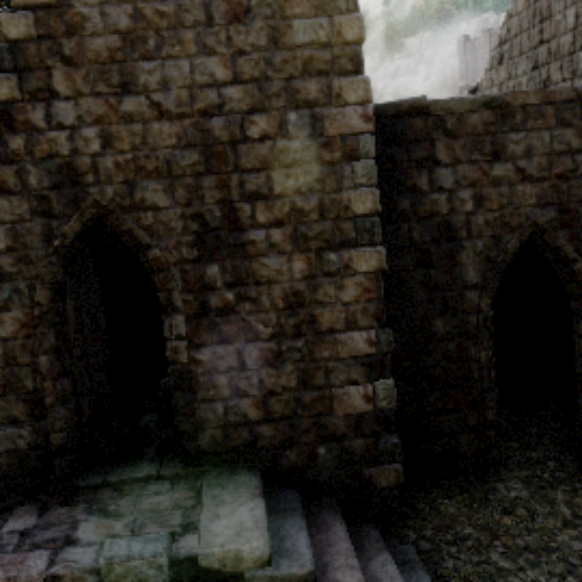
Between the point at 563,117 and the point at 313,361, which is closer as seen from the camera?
the point at 313,361

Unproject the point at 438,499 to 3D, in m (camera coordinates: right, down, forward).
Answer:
(2.36, 3.30, 11.43)

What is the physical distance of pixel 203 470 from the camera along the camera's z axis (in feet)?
33.9

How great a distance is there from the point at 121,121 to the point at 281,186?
2.45 metres

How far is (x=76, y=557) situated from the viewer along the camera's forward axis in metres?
8.34

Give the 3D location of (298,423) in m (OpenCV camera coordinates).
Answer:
(0.09, 1.95, 10.50)

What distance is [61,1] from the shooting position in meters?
9.26

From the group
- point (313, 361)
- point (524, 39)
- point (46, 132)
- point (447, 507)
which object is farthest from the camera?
point (524, 39)

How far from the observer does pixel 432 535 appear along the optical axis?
10611 millimetres

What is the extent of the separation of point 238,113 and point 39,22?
9.89 ft

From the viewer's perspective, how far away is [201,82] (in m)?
9.61

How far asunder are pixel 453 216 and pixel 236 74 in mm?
4307

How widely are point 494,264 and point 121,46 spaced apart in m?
6.79

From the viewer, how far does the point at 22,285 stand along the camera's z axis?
32.1 ft

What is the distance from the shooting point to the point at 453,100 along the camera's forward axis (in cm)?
1107

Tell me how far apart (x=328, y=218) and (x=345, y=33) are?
2651 millimetres

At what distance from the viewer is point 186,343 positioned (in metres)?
10.1

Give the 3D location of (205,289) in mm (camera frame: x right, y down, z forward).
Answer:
(-1262, -51, 10067)

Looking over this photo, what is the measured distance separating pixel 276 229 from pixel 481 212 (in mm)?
3663

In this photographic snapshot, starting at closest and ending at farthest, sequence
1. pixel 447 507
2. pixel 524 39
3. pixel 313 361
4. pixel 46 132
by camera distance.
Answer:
1. pixel 46 132
2. pixel 313 361
3. pixel 447 507
4. pixel 524 39

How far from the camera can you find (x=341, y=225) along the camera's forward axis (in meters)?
10.1

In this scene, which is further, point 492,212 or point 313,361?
point 492,212
